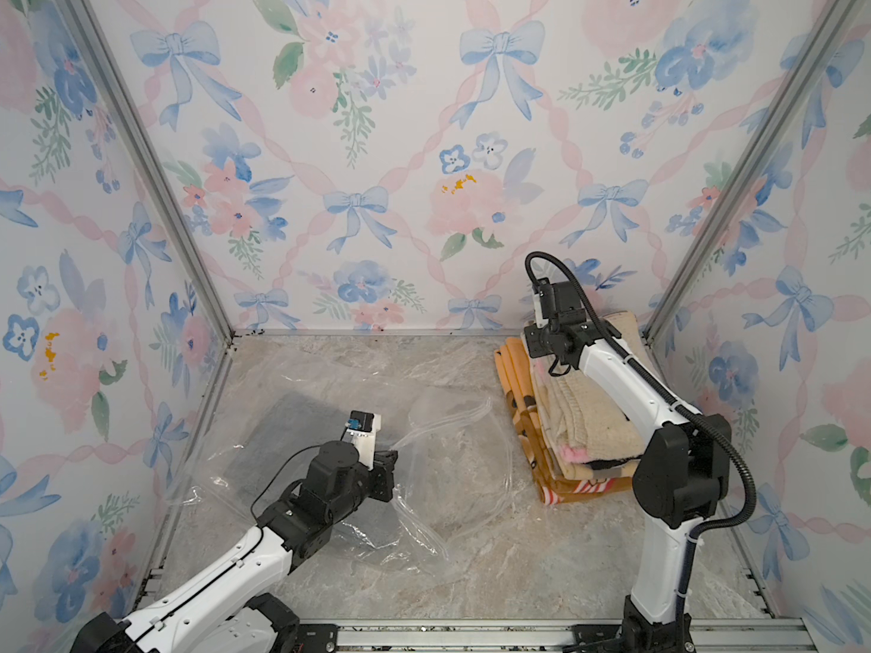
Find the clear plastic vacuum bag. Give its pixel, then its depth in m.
(455, 458), 0.995 m
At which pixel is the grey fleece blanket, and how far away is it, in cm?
(278, 428), 98.9 cm
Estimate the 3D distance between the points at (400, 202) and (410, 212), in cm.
3.7
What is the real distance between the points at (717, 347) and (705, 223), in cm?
28.2
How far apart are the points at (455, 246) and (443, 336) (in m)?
0.262
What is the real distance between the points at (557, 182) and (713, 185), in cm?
33.3
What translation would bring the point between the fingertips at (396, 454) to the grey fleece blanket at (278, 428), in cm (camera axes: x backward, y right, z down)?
-17.6, -26.8, -2.8
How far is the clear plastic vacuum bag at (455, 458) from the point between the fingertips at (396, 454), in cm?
22.5
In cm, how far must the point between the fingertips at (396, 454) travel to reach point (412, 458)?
6.8
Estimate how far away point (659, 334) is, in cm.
124.4
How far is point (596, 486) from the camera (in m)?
0.901
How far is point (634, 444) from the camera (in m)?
0.822
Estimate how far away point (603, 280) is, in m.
1.148
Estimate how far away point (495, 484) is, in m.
0.955
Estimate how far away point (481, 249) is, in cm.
107.8
